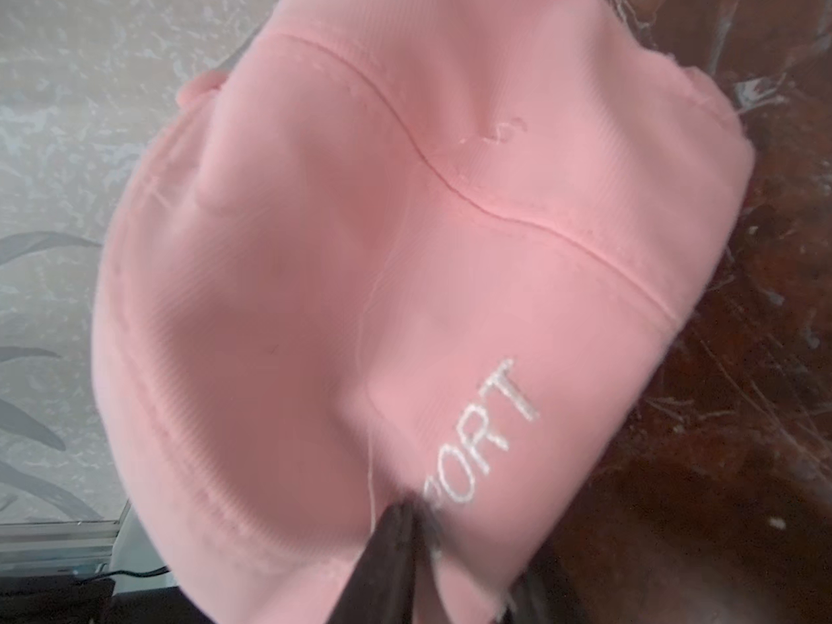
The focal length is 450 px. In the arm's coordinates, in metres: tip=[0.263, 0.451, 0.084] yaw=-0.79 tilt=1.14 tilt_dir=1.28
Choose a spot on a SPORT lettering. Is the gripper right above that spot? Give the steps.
SPORT lettering: pixel (483, 430)
Going straight down, the gripper lands at: (627, 518)
Offset right in the image ~ 0.015 m (measured in the arm's xy plane; from this camera angle, the point appears left of the landing spot)
Offset up in the image ~ 0.016 m
Image right, in the arm's axes = (cos(yaw), sin(yaw)) = (cos(-0.79), sin(-0.79)) = (0.704, -0.710)
Image up, in the arm's axes = (-sin(yaw), cos(yaw)) = (0.710, 0.704)
Move = offset right * image right + offset up * image up = 0.015 * (0.704, -0.710) + 0.016 * (0.710, 0.704) = (0.022, 0.001) m
New position = tip + move = (0.263, 0.451) + (0.022, 0.001) = (0.285, 0.452) m
Length of the move = sqrt(0.022**2 + 0.001**2) = 0.022 m
Lined up (within 0.02 m)? 0.022 >= 0.02, so no
